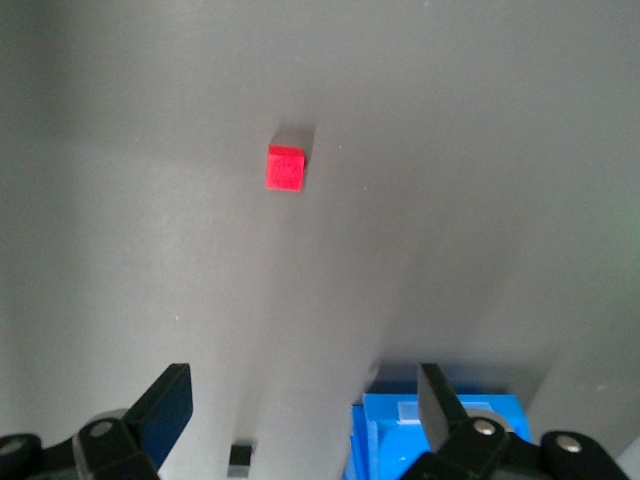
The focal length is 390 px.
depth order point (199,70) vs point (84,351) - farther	point (84,351)
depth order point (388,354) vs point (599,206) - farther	point (388,354)
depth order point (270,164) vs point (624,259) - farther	point (624,259)
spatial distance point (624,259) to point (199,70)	58.6 centimetres
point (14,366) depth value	50.8 centimetres
